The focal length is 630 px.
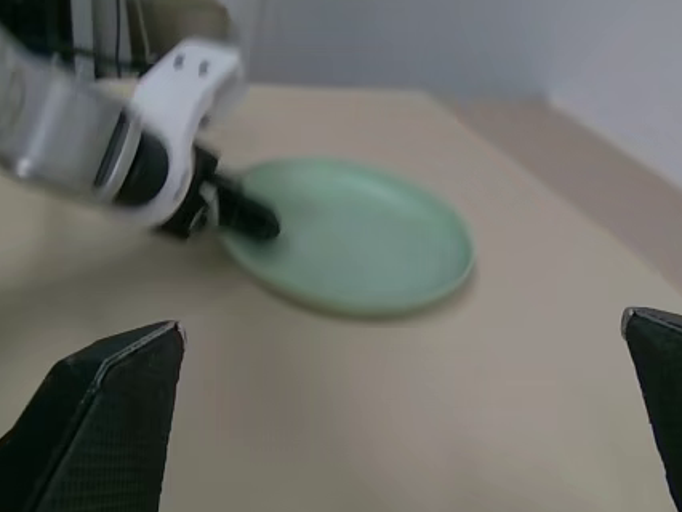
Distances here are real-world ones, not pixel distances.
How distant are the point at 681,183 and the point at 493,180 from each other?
229mm

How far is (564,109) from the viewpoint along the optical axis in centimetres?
82.5

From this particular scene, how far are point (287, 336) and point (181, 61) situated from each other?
0.18m

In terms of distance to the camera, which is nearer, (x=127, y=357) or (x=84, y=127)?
(x=127, y=357)

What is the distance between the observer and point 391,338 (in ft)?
1.34

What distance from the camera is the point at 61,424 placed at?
0.211 feet

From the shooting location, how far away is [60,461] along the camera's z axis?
61 millimetres

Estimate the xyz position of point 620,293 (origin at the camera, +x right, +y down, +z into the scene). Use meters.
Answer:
(0.225, 0.031, 0.505)

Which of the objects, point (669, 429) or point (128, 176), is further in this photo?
point (128, 176)

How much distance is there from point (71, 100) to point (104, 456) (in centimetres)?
28.1

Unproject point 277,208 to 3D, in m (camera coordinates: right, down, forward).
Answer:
(-0.050, -0.037, 0.510)

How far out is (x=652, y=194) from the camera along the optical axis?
0.69 m

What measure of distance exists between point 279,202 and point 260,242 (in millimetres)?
69

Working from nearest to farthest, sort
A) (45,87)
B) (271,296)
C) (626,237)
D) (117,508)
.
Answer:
(117,508), (45,87), (271,296), (626,237)

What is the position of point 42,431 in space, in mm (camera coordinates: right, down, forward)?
(-31, 18, 64)

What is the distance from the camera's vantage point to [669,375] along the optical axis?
0.285 ft

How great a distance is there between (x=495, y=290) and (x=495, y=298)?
10 millimetres

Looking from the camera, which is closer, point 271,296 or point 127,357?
point 127,357

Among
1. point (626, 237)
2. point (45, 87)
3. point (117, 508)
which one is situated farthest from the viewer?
point (626, 237)

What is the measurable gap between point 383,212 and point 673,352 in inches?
18.28

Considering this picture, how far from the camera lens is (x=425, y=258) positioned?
19.45 inches

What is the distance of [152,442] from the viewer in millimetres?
83

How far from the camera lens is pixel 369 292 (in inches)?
17.51
